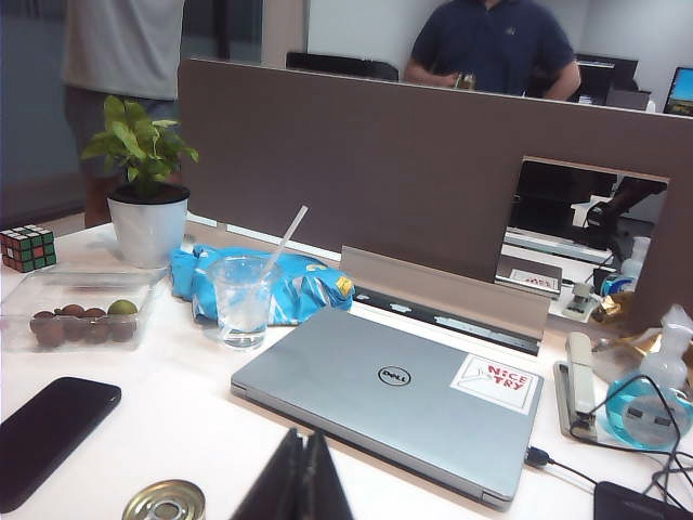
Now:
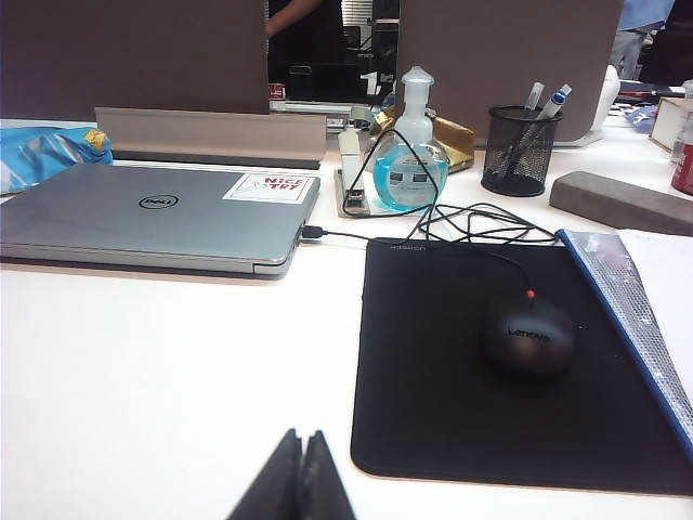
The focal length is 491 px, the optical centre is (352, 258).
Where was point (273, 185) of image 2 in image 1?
[497, 379]
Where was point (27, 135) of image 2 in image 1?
[292, 271]
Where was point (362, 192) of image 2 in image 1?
[592, 417]
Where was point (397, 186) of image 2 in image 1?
[634, 422]
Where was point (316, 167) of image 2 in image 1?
[535, 351]
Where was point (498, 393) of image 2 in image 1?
out of view
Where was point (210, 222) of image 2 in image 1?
[440, 419]
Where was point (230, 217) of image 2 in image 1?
[456, 414]
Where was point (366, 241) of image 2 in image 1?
[593, 484]
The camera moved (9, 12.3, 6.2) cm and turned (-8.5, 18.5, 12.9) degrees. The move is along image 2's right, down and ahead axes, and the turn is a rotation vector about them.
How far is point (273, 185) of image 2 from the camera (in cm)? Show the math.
In image 1: (497, 379)
Lens distortion: small
With the camera's turn undone = (497, 379) rotated by (8.5, -18.5, -12.9) degrees = (348, 285)
Shift in y = 285 - 185 = 100 px
Pixels from centre = 285 - 258 = 27 px
Depth = (focal length * move down - pixels from centre * move ahead) / shift = (491 * 12.3 - 27 * 6.2) / 100 = (6039.3 - 167.4) / 100 = 5871.9 / 100 = 58.7 cm
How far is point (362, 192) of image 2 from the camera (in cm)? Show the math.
In image 1: (592, 417)
Lens distortion: small
With the camera's turn undone = (592, 417) rotated by (8.5, -18.5, -12.9) degrees = (431, 295)
Shift in y = 295 - 192 = 103 px
Pixels from centre = 295 - 258 = 37 px
Depth = (focal length * move down - pixels from centre * move ahead) / shift = (491 * 12.3 - 37 * 6.2) / 103 = (6039.3 - 229.4) / 103 = 5809.9 / 103 = 56.4 cm
